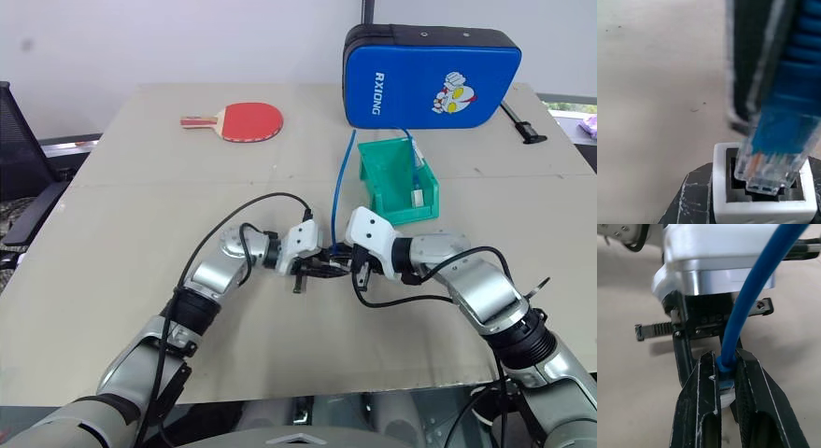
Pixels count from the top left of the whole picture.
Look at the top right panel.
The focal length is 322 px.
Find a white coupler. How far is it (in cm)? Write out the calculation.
Position in the image: (763, 216)
Edges: (711, 204), (817, 204)
Apparent size = 817 - 711 = 106 px
True size ~ 2.3 cm
Distance = focal length * true size / apparent size = 322 * 2.3 / 106 = 7.0 cm
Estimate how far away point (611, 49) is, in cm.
14.2
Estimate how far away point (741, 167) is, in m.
0.068
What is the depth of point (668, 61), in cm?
13.7
